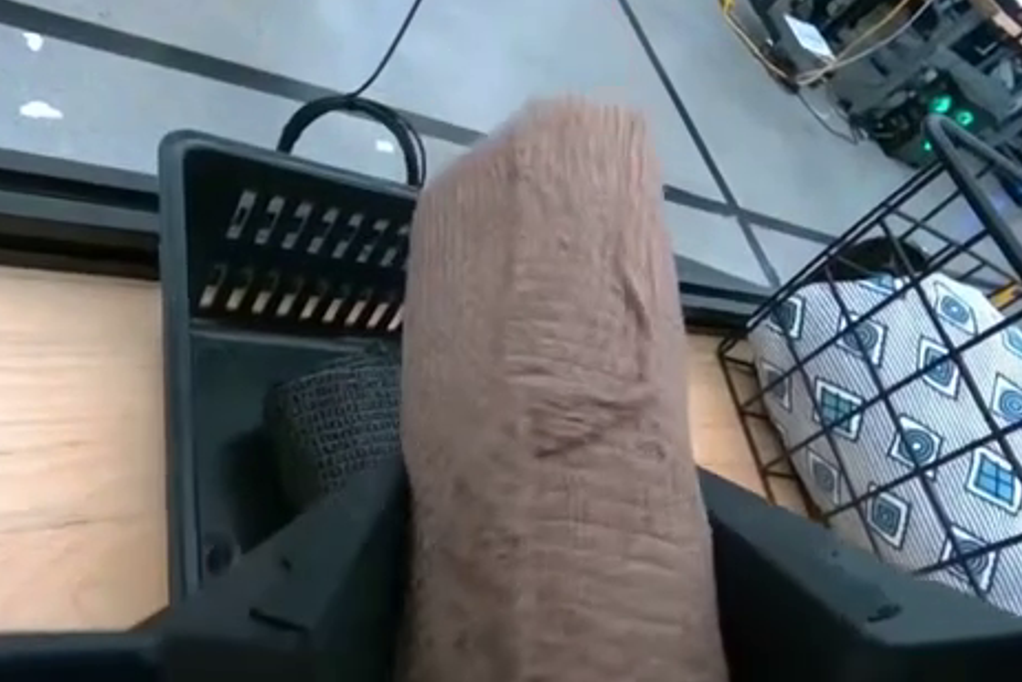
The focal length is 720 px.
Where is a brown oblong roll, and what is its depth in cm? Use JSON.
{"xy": [552, 387], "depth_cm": 8.0}
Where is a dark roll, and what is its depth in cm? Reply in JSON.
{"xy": [334, 422], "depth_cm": 16.7}
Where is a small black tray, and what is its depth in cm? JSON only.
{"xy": [224, 453], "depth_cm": 17.0}
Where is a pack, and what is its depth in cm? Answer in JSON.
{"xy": [941, 442], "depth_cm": 25.7}
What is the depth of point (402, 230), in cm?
18.5
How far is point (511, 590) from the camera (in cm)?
7.4
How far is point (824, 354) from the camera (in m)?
0.276
